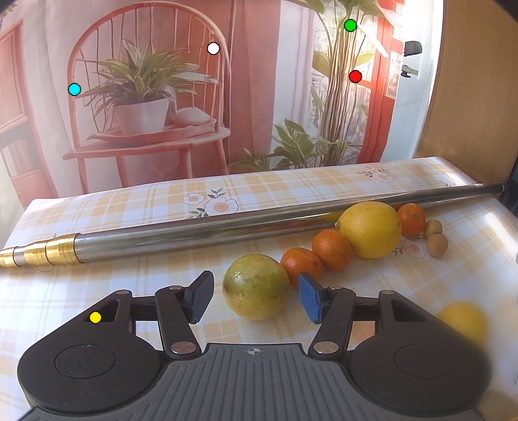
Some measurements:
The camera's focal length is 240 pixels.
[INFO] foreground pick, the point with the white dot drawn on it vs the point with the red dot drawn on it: The point with the white dot drawn on it.
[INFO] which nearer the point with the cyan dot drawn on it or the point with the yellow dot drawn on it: The point with the yellow dot drawn on it.
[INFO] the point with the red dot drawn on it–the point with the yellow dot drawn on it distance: 70.8 centimeters.
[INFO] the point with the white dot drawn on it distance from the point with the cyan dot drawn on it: 35.2 centimeters.
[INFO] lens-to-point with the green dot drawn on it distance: 43.3 centimeters.
